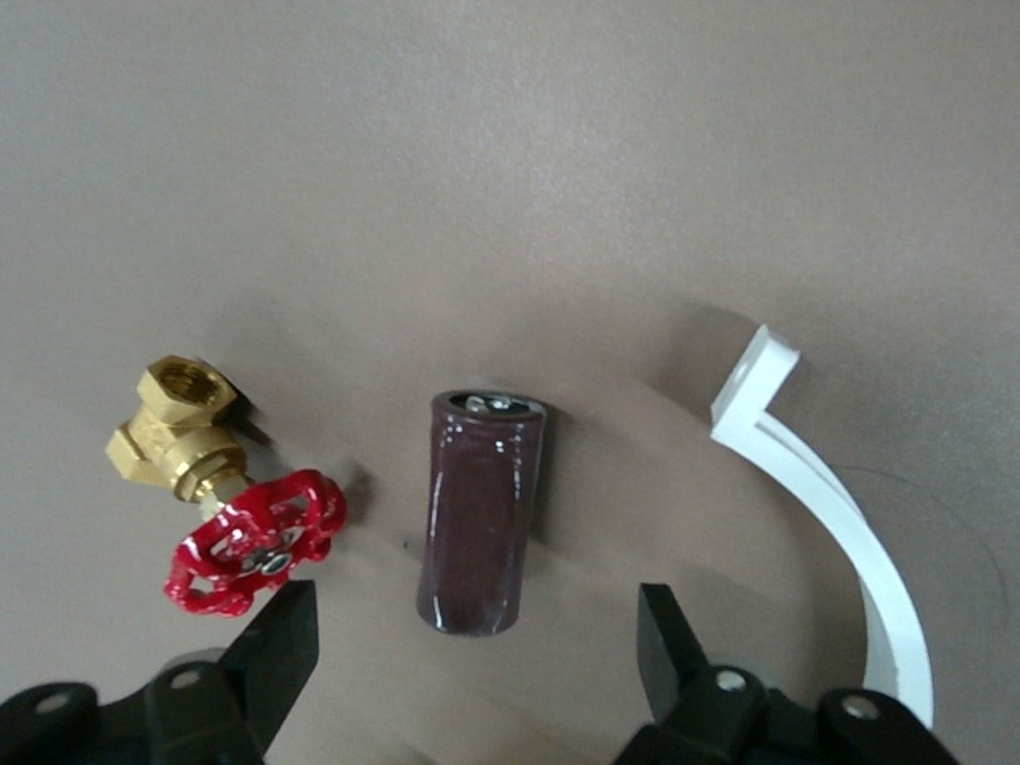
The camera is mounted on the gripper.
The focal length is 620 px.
how far the white curved strip at pixel (898,670) from the dark brown electrolytic capacitor at pixel (486,434)
Use a full sentence.
A straight line from the white curved strip at pixel (898,670) to the dark brown electrolytic capacitor at pixel (486,434) would be 0.110 m long.

Distance of the white curved strip at pixel (898,670) from the lens? Use a full sentence.
The photo places the white curved strip at pixel (898,670) at a depth of 0.140 m.

Figure out the length of the dark brown electrolytic capacitor at pixel (486,434). Use a full sentence.
A ruler laid along the dark brown electrolytic capacitor at pixel (486,434) would read about 0.066 m.

Compute the depth of the red-handled brass valve at pixel (260,529) in camera coordinates. Use a full sentence.
The range from the camera to the red-handled brass valve at pixel (260,529) is 0.158 m.

What's the minimum gripper opening that fits around the dark brown electrolytic capacitor at pixel (486,434)? Use a full sentence.
To fit around the dark brown electrolytic capacitor at pixel (486,434), the fingers should spread 0.027 m.

How far does the dark brown electrolytic capacitor at pixel (486,434) lie from the point of view of this shot? Use a full sentence.
Measured from the camera, the dark brown electrolytic capacitor at pixel (486,434) is 0.157 m away.

